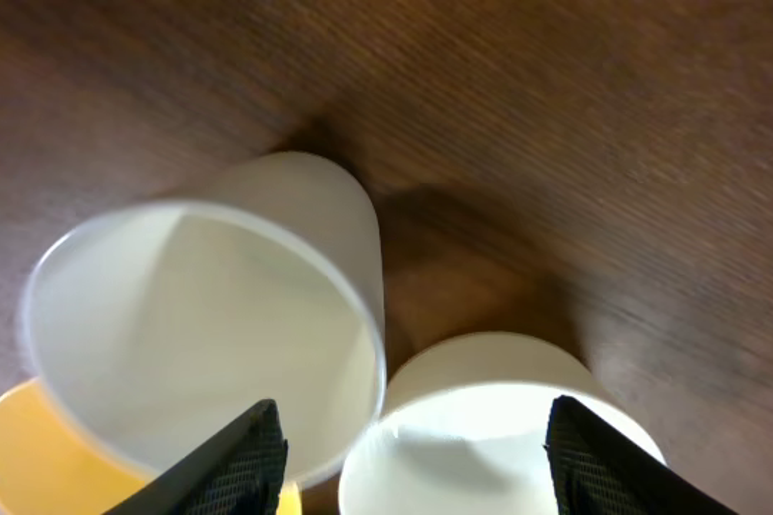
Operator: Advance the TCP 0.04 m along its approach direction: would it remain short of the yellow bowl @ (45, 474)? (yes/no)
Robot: yes
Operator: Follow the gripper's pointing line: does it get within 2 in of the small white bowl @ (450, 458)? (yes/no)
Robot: no
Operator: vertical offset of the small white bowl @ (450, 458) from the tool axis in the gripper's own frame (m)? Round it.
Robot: 0.11 m down
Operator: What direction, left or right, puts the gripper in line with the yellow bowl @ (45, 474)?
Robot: left
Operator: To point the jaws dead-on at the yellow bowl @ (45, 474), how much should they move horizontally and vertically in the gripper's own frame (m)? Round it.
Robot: 0.15 m left / 0.09 m down
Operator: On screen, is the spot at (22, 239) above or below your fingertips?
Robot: above
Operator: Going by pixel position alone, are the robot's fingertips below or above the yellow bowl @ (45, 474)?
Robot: above
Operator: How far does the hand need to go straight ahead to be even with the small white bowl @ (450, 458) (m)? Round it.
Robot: 0.09 m
